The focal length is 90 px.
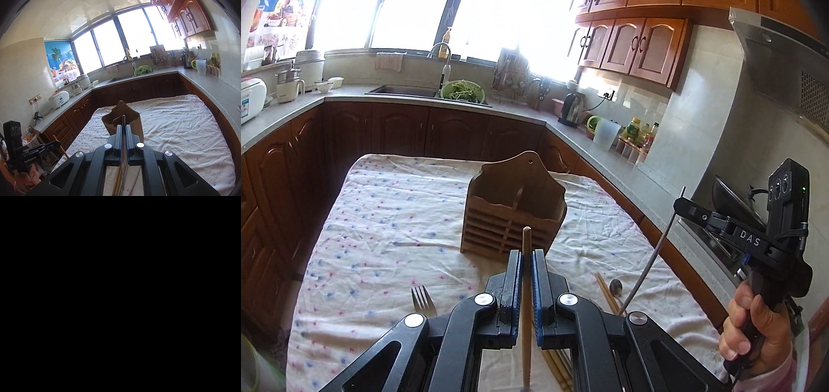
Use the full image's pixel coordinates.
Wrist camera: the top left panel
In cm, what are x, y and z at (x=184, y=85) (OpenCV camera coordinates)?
(72.5, -21.0, 89.1)

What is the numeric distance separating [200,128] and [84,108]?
1.427 metres

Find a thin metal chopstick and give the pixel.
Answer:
[123,120]

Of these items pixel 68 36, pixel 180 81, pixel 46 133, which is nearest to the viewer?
pixel 46 133

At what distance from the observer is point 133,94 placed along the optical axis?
55.52 inches

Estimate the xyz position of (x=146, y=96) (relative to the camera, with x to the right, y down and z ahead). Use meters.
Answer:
(0.366, -0.104, 1.373)

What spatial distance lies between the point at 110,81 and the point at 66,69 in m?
1.195

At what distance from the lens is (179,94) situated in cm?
118.2

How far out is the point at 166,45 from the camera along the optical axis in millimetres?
1467

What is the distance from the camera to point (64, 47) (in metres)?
1.686

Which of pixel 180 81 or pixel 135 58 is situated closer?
pixel 180 81

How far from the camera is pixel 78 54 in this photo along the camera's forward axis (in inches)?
81.61

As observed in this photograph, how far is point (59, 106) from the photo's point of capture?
1.175 meters

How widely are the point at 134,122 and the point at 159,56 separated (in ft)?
4.807

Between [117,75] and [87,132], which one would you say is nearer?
[87,132]

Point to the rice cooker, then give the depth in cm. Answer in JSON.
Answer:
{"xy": [59, 99], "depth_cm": 116.1}

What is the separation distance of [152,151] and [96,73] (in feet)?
7.189

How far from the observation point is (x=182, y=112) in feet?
1.401

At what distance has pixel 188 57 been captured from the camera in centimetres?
94.4
